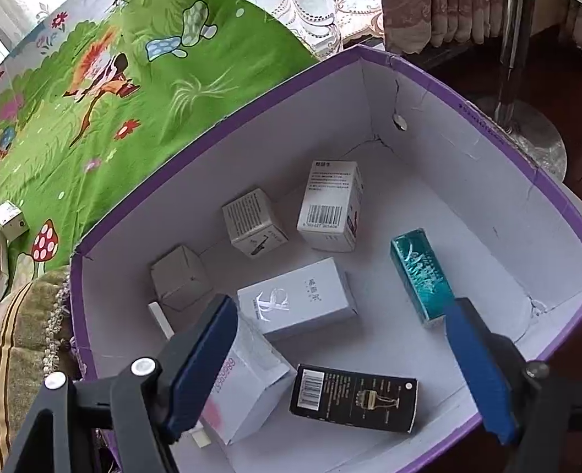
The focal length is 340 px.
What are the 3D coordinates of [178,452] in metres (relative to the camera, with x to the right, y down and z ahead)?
(-0.092, 0.166, 0.212)

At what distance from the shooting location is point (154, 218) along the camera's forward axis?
0.883 ft

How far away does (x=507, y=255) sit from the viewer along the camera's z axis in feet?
0.725

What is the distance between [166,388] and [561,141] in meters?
1.072

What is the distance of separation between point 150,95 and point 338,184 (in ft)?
0.733

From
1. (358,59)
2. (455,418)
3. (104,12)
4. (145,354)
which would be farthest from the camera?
(104,12)

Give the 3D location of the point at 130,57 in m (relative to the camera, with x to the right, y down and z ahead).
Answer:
(-0.234, -0.238, 0.386)

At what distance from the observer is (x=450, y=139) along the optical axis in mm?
216

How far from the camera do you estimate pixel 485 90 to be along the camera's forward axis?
2.777 feet

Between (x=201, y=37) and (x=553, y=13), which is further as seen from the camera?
(x=553, y=13)

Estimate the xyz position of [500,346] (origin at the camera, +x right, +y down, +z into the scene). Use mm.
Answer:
(56, 32, 77)

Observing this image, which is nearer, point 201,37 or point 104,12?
point 201,37

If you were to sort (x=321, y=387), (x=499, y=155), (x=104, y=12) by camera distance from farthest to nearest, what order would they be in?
(x=104, y=12)
(x=321, y=387)
(x=499, y=155)

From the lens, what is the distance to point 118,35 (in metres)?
0.418

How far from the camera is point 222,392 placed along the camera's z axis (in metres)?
0.217

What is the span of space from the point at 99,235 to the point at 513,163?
303 mm

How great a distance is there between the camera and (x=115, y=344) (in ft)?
0.786

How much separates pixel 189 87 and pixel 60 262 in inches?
7.85

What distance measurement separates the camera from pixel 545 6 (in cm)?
68.0

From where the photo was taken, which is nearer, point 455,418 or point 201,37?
point 455,418

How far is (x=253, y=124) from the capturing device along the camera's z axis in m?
0.249

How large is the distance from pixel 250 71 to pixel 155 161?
11.0 cm

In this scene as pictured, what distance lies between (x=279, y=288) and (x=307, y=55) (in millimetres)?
192
